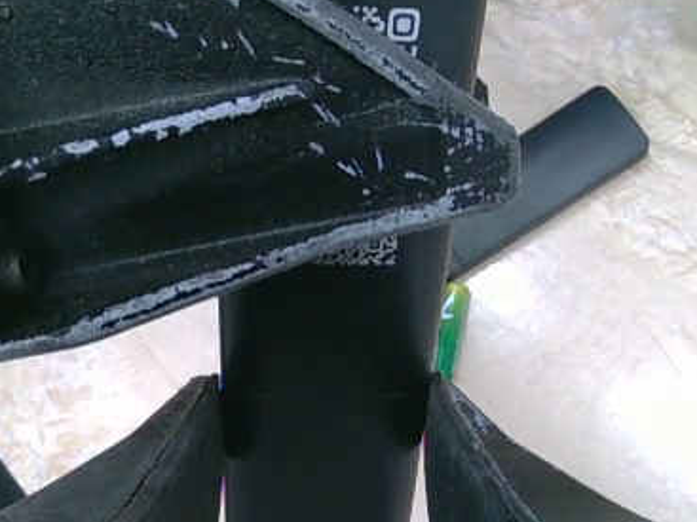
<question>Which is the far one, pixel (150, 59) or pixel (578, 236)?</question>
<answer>Pixel (578, 236) is deeper.</answer>
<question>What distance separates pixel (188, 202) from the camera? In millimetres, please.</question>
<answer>Looks like 102 mm.</answer>
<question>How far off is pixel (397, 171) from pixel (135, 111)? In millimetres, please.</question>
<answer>Straight line: 37 mm.</answer>
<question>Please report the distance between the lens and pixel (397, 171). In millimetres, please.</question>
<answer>I'd estimate 107 mm.</answer>
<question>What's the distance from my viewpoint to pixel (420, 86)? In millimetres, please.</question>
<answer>It's 102 mm away.</answer>
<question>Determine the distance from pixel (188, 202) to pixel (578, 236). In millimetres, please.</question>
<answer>It comes to 256 mm.</answer>
